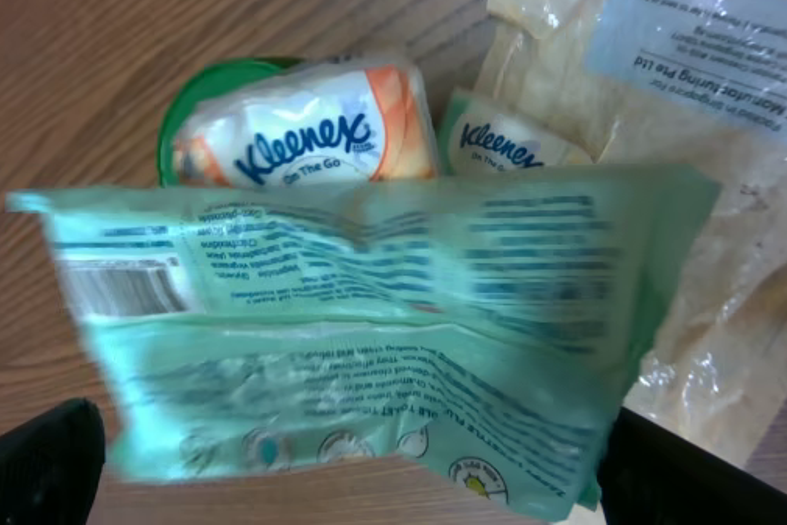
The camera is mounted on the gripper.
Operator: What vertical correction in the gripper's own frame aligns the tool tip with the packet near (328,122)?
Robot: 4.7 cm up
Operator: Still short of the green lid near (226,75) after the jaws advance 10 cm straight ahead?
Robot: No
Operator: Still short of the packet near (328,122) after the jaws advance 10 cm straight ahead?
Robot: No
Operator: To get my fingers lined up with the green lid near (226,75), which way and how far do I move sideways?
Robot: 3.3 cm to the left
